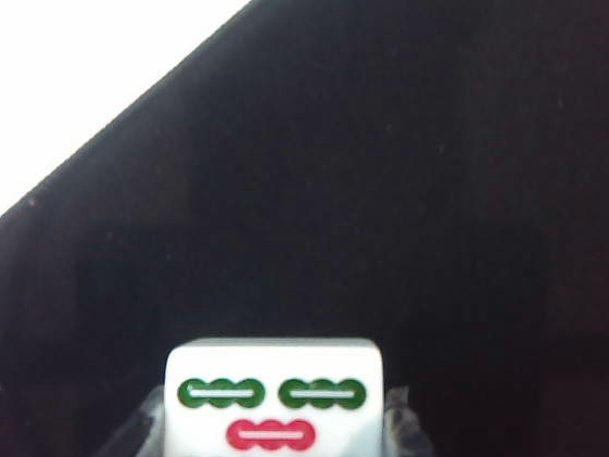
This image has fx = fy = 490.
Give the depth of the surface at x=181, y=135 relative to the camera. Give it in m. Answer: 0.123
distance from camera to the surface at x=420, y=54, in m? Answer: 0.122
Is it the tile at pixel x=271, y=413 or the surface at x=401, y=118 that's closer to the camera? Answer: tile at pixel x=271, y=413
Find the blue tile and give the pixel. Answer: blue tile not visible
